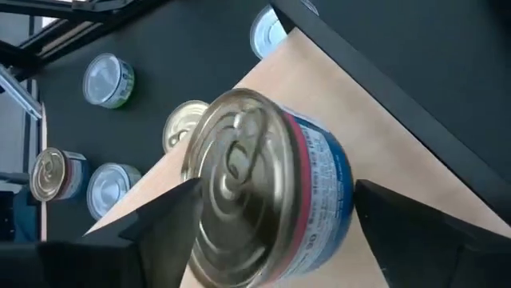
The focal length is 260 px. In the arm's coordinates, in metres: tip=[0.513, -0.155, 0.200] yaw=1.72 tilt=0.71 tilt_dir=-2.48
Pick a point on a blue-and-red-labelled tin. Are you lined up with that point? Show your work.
Blue-and-red-labelled tin: pixel (267, 188)
Where the gripper would land if lowered vertically: (281, 189)
Error right in the picture: about 0.002 m
Error up in the picture: about -0.001 m
Picture right, in the arm's axes = (cos(yaw), sin(yaw)) = (cos(1.72), sin(1.72)) = (-0.149, 0.989)
Picture up, in the arm's axes = (-sin(yaw), cos(yaw)) = (-0.989, -0.149)
Move = error right * picture right + error up * picture up = 0.002 * (-0.149, 0.989) + (-0.001) * (-0.989, -0.149) = (0.001, 0.002) m
Target = tip + move = (0.513, -0.155) + (0.001, 0.002) = (0.514, -0.153) m
Length of the move = sqrt(0.001^2 + 0.002^2) = 0.002 m
Lined up (within 0.02 m)? 0.002 < 0.02, so yes
